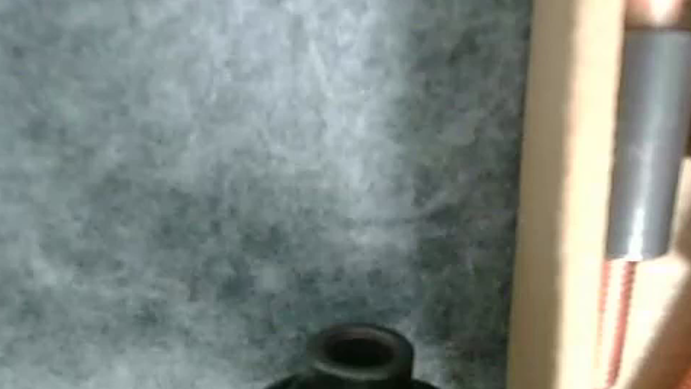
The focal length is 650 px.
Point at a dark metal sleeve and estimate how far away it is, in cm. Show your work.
Position in the image: (661, 57)
Endpoints: (641, 259), (663, 29)
Span in pixels = √((663 - 641)² + (259 - 29)²) = 231 px
Physical span ≈ 3.6 cm
Depth = focal length × physical span / span in pixels = 650 × 3.6 / 231 = 10.1 cm
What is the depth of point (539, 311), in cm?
10.2
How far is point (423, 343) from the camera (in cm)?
13.2
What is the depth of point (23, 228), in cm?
13.1
